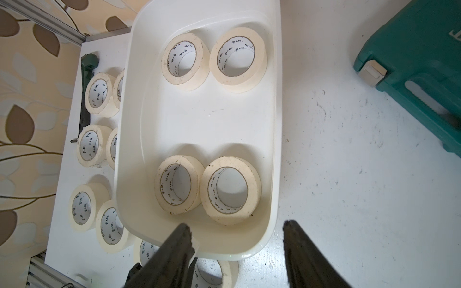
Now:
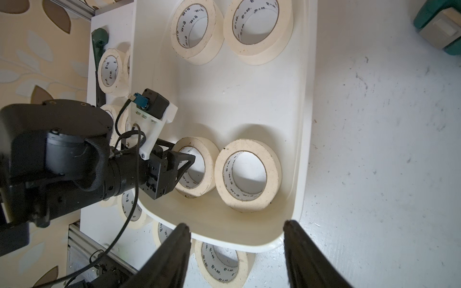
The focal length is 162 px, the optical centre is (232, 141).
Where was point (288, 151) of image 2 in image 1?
[266, 166]
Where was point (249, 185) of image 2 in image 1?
[232, 199]
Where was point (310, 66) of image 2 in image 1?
[278, 97]
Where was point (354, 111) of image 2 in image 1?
[317, 132]
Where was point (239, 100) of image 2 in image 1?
[223, 122]
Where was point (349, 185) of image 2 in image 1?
[318, 195]
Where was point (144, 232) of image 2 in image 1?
[122, 258]
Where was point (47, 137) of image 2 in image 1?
moved
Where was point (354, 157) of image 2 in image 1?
[320, 170]
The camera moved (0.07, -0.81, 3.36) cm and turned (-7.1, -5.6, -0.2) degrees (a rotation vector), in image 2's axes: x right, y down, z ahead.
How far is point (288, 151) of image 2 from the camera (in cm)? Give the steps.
Match in image 1: (266, 166)
Lens distortion: small
Corrected for the turn = (266, 166) rotated by (7.1, 5.6, 0.2) degrees = (282, 146)
Disparity in x = 282 - 288 = -6 px, too small to triangulate
Estimated depth ≈ 27.9 cm
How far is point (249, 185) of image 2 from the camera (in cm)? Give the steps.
Match in image 1: (232, 199)
Lens distortion: small
Corrected for the turn = (232, 199) rotated by (7.1, 5.6, 0.2) degrees = (247, 177)
Disparity in y = 177 - 185 = -8 px, too small to triangulate
Estimated depth ≈ 31.0 cm
